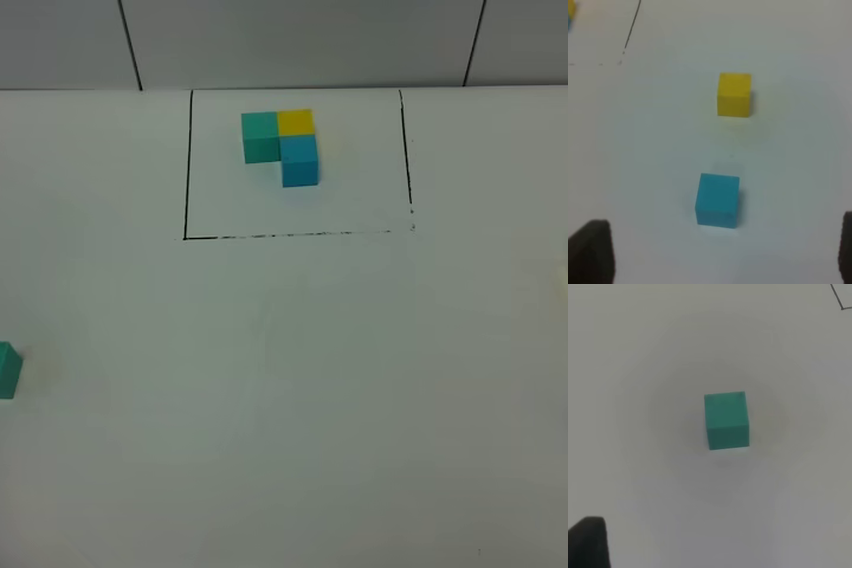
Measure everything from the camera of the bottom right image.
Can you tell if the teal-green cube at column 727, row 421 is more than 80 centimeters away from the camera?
No
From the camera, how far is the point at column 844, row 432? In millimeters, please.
Approximately 406 millimeters
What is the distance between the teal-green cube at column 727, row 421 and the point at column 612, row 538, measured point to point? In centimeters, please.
Approximately 14.4 centimeters
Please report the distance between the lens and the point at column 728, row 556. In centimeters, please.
Approximately 34.7 centimeters
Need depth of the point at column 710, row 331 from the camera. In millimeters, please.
Approximately 506 millimeters
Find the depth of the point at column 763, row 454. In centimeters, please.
Approximately 40.1 centimeters
